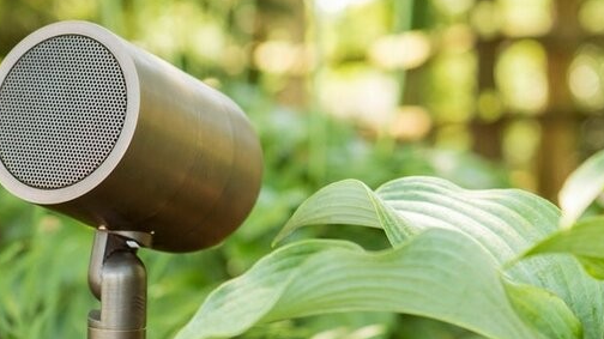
The width of the speaker grille at (59, 112) is 9.0 centimeters.
Measured from the camera, the speaker grille at (59, 112) is 87.6 centimeters away.
A string stretched from the cylindrical speaker housing at (120, 139) to the hosta leaf at (402, 289) would measure 19.8 centimeters.
The distance from the camera to the cylindrical speaker housing is 85.4 centimeters.
The hosta leaf at (402, 289) sits 75.4 centimeters from the camera.
